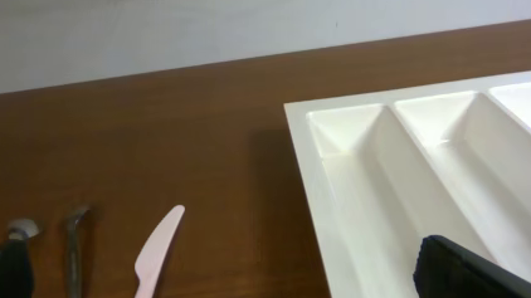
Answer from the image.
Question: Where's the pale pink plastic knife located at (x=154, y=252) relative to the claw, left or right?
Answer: left

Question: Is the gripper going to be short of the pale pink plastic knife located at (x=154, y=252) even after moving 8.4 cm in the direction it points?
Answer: yes

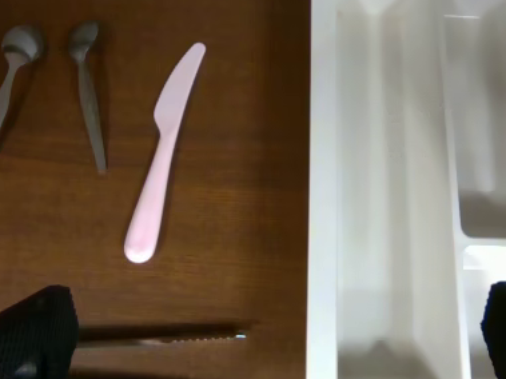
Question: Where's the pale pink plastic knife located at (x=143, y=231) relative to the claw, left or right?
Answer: left

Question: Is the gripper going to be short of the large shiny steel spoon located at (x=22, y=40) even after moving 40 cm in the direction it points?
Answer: no

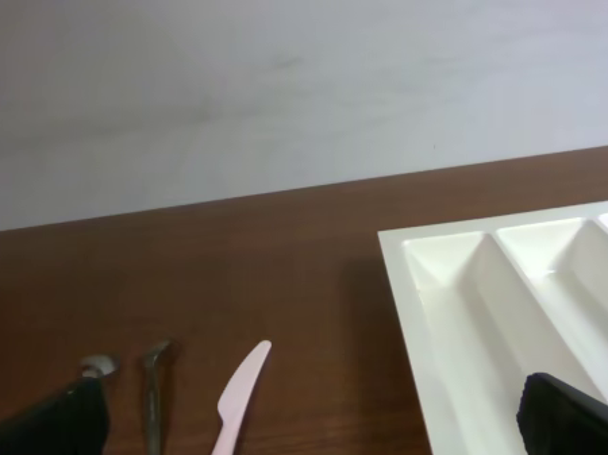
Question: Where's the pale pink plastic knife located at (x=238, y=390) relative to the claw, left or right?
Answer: left

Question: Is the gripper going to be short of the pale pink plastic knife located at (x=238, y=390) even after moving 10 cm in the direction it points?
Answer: yes

